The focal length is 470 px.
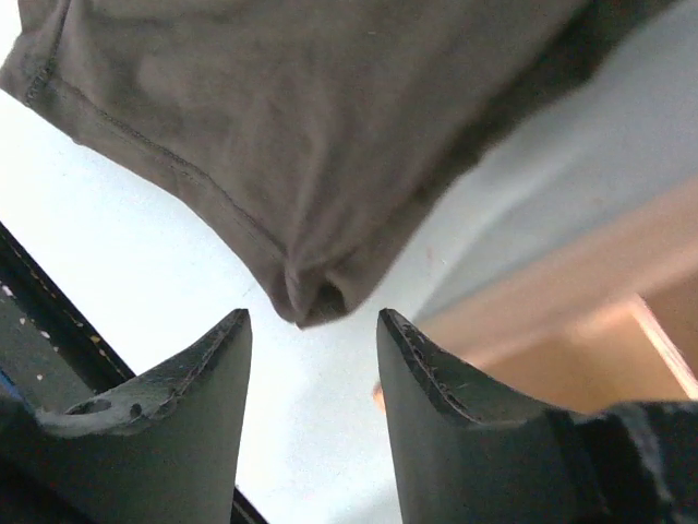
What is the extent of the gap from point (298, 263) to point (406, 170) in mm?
52

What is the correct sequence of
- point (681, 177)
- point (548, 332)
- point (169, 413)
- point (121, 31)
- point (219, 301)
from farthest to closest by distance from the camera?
point (219, 301), point (121, 31), point (681, 177), point (548, 332), point (169, 413)

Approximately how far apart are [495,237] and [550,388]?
2.51 inches

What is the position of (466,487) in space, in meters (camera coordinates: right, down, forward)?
(0.016, 0.031, 0.066)

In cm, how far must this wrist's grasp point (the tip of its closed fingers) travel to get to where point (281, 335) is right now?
8.0

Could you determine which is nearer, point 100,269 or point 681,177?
point 681,177

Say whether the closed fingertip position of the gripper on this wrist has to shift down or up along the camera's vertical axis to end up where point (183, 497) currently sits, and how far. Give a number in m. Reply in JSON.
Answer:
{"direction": "down", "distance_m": 0.020}

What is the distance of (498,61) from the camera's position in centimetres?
15.0

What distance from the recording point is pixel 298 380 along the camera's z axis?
22.9cm

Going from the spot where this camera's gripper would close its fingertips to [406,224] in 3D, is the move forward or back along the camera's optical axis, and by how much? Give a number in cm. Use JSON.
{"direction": "forward", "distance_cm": 2.6}

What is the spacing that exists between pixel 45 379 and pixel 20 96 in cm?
17.8

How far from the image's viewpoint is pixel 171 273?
0.23 meters

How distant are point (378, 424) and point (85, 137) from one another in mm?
187

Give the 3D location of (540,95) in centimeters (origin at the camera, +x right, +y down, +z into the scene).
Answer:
(6.0, -5.3, 15.3)

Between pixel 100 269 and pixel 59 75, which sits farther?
pixel 100 269

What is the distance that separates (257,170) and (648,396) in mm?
170

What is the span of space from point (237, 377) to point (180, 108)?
0.12m

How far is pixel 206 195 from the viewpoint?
19.9cm

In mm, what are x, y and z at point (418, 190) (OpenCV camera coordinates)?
(24, -25, 168)

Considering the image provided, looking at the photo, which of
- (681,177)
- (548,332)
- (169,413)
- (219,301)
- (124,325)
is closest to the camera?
(169,413)

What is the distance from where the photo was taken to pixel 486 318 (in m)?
0.16

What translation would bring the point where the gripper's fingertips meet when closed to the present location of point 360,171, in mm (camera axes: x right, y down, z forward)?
(15, -50, 22)

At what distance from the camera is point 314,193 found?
0.18 m

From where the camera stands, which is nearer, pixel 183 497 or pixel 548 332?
pixel 183 497

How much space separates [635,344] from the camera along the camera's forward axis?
17.5 centimetres

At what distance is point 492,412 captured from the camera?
0.07 meters

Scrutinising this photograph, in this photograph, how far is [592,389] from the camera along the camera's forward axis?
0.18 metres
